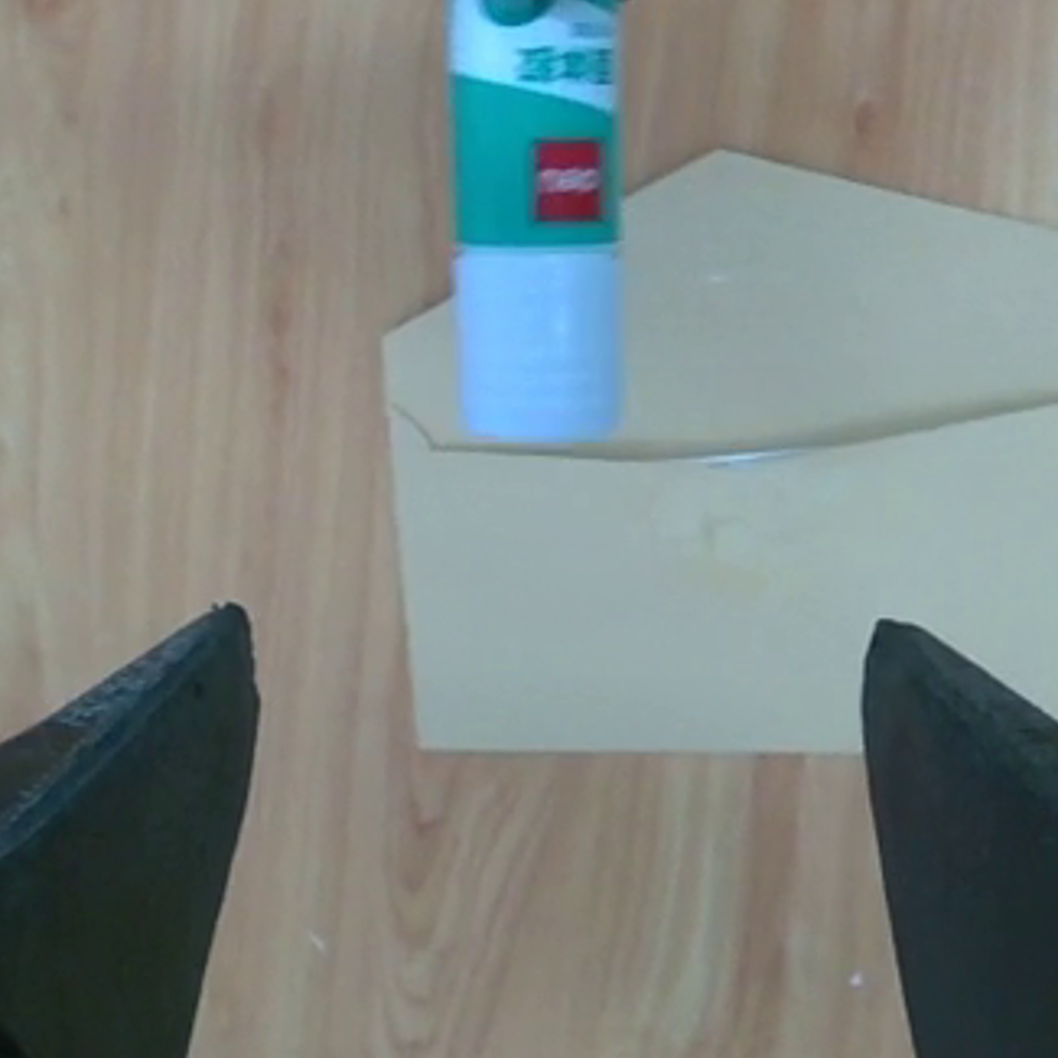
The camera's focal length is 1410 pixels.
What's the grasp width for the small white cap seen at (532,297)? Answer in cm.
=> 1.8 centimetres
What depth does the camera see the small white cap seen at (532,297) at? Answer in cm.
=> 15.5 centimetres
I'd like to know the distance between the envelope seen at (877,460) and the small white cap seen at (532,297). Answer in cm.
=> 24.0 centimetres
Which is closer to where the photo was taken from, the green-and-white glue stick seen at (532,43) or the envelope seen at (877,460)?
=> the green-and-white glue stick
